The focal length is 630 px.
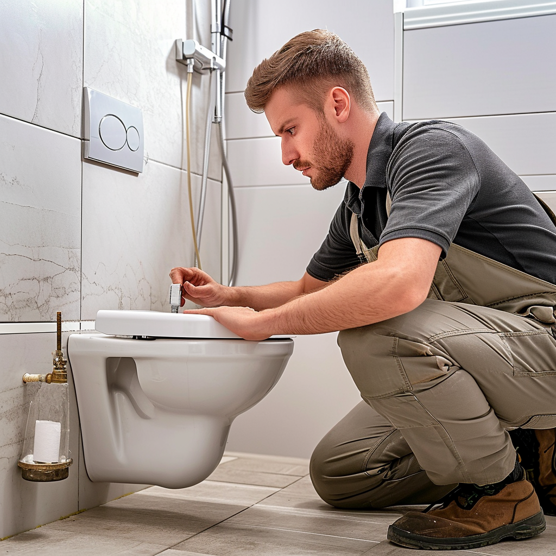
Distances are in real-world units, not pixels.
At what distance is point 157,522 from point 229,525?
0.15m

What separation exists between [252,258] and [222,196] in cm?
22

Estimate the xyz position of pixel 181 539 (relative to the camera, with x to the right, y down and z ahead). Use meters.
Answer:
(-0.18, 0.48, 1.15)

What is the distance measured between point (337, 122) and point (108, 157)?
527 mm

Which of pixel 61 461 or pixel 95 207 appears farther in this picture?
pixel 95 207

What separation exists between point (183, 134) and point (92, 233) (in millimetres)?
523

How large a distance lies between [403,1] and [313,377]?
46.3 inches

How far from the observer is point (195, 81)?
1860mm

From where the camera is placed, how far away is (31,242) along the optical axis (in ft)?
3.98

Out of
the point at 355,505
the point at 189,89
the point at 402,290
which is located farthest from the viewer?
the point at 189,89

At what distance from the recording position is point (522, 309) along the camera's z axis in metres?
1.14

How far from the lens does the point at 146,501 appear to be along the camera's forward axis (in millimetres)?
1438

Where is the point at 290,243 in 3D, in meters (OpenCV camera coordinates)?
(0.04, -0.11, 1.95)

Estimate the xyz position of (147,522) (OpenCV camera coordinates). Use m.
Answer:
(-0.26, 0.49, 1.27)

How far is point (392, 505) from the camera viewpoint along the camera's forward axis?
1.41 meters

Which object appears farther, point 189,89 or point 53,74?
point 189,89

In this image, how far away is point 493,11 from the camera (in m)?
1.79

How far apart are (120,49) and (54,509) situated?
40.4 inches

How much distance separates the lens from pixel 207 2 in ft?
6.31

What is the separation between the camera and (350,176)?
132 cm

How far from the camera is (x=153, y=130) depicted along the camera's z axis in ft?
5.36

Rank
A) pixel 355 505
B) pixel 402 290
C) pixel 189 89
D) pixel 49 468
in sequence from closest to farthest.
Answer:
pixel 402 290 → pixel 49 468 → pixel 355 505 → pixel 189 89
